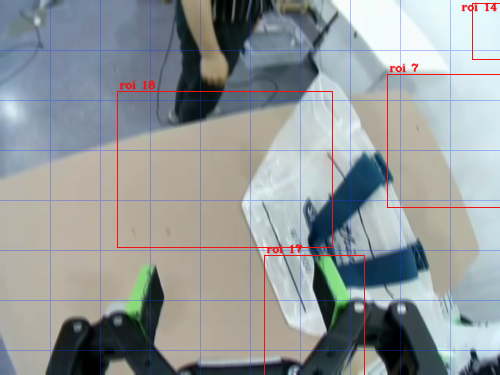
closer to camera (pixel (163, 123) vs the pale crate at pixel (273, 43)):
pixel (163, 123)
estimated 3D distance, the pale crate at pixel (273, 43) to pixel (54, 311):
2147 mm
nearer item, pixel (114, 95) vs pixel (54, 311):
pixel (54, 311)
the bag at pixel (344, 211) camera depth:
347 mm
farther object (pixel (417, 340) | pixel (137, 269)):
pixel (137, 269)
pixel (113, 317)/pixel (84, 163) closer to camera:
pixel (113, 317)
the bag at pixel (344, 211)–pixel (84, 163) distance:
439 mm
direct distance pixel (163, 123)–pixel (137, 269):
1230 mm
